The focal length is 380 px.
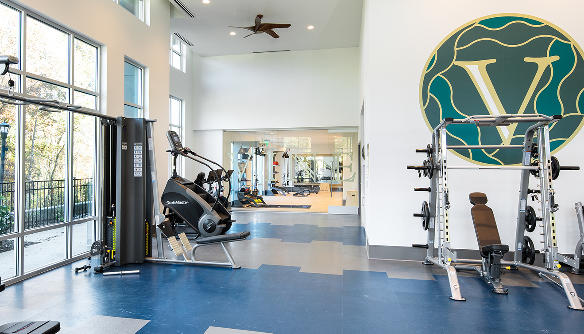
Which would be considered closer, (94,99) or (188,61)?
(94,99)

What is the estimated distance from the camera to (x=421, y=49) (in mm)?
5537

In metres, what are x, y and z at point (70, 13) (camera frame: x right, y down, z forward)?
(-3.00, -2.08, 4.80)

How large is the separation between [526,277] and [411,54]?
3.19 metres

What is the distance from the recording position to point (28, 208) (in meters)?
4.24

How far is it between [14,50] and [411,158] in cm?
524

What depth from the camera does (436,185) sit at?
486cm

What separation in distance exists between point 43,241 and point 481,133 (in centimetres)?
596

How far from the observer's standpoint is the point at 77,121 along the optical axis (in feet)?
16.6

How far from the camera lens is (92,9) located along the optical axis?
5.28 meters

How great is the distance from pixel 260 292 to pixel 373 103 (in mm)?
3152

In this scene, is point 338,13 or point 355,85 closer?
point 338,13

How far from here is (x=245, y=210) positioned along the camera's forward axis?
10.7m

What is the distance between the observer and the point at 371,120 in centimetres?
564

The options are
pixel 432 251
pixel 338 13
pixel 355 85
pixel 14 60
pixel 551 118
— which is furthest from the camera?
pixel 355 85

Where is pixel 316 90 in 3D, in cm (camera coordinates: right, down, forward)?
(61, -203, 1021)

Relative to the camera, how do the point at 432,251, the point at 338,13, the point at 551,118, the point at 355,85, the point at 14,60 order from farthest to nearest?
the point at 355,85 > the point at 338,13 > the point at 432,251 > the point at 551,118 > the point at 14,60

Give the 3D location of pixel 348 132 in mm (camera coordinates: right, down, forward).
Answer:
(1453, -909, 10300)

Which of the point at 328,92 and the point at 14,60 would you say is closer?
the point at 14,60

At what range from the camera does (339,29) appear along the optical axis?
8861mm

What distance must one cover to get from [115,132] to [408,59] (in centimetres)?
417

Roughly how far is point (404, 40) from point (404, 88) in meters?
0.68

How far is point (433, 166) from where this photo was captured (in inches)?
185
